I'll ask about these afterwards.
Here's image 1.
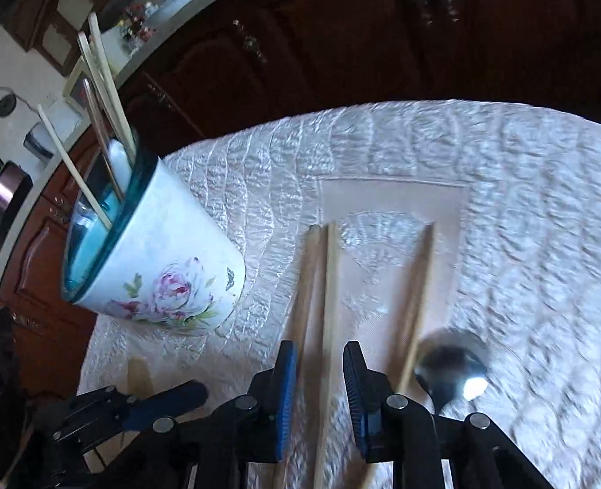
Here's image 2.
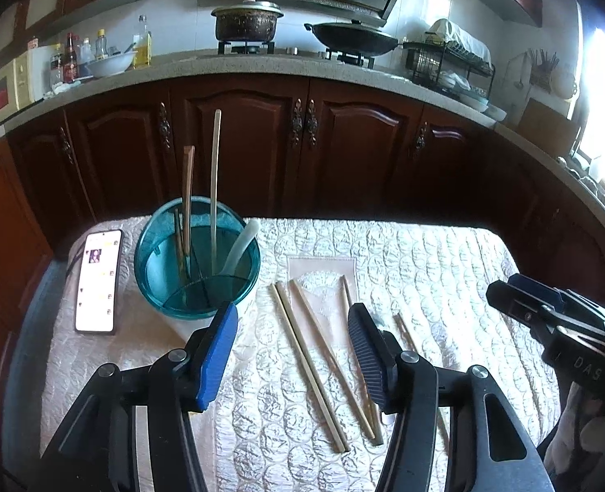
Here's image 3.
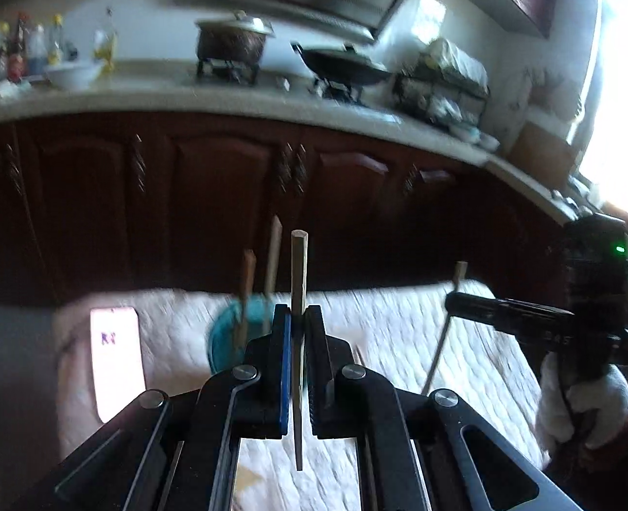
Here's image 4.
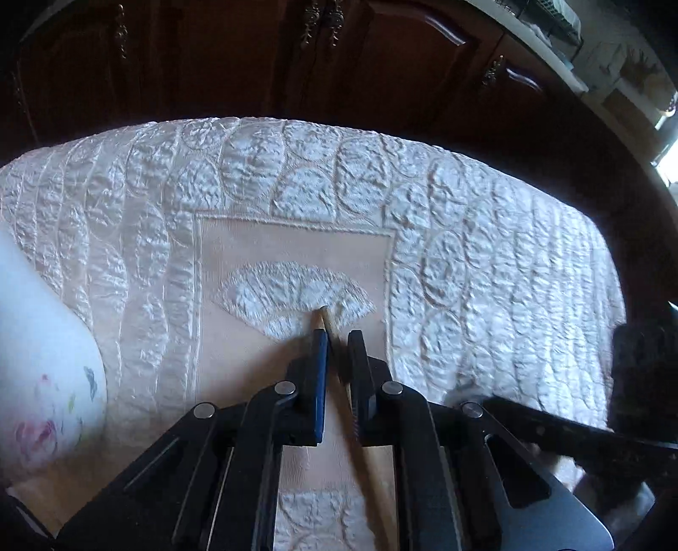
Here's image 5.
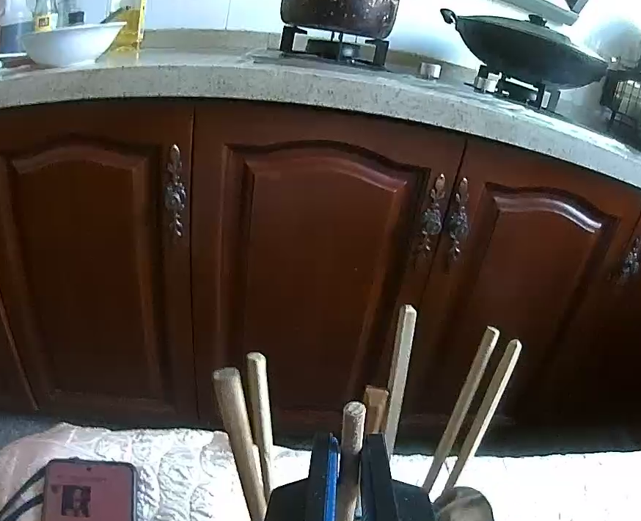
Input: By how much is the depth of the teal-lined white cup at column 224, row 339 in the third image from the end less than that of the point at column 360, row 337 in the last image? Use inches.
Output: 19.9
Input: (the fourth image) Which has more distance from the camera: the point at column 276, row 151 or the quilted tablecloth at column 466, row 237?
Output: quilted tablecloth at column 466, row 237
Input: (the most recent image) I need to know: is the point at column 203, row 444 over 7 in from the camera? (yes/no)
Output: yes
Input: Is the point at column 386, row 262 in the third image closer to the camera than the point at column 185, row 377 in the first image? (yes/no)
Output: no
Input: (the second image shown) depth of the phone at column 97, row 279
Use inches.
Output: 10.6
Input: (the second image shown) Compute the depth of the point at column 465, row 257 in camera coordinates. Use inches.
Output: 16.0
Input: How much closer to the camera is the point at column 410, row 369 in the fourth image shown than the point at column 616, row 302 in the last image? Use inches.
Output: 26.7
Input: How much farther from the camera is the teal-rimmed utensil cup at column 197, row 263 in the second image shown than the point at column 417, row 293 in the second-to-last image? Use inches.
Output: 4.6
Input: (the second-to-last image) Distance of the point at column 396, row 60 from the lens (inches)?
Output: 16.1
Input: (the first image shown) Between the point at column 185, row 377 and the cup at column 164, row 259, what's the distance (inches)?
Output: 4.3
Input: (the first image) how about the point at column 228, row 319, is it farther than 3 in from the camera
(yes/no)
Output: yes
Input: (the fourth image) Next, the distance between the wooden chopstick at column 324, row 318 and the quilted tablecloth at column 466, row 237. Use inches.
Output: 3.9
